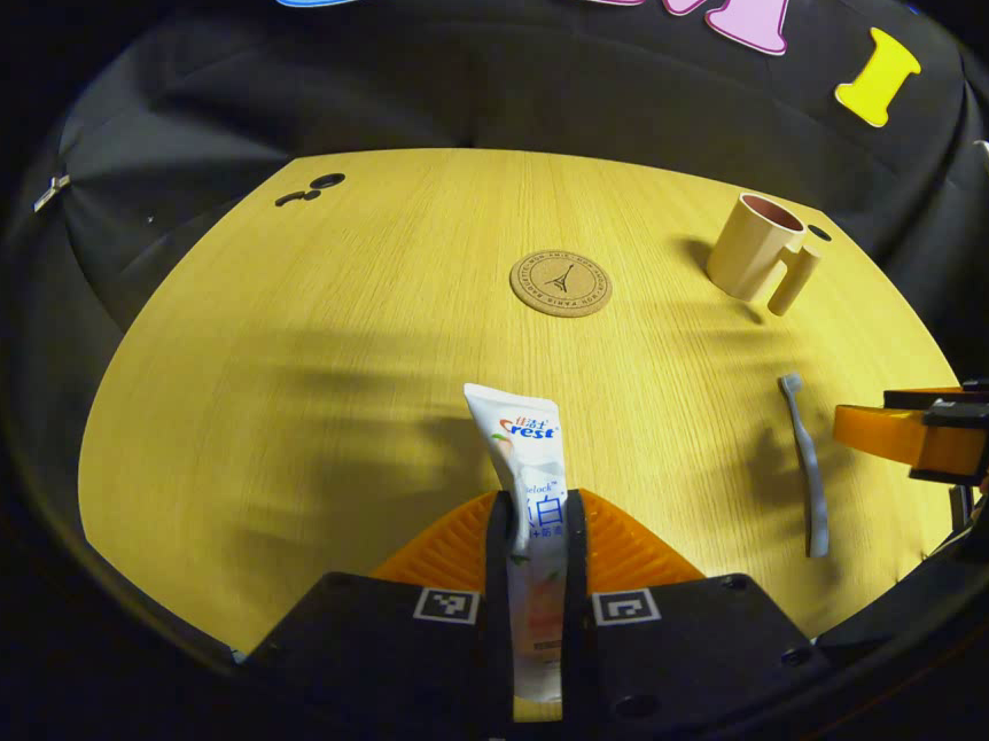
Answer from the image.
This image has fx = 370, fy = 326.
Quick one: the grey toothbrush or the white toothpaste tube, which is farther out from the camera?

grey toothbrush

Hey, which is nearer the camera, the round cork coaster or the wooden desktop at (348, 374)?

wooden desktop

How wide does the hand have to open to take the round cork coaster (mm)?

91

How far away from the viewer does the beige cup sit (mm)?

302

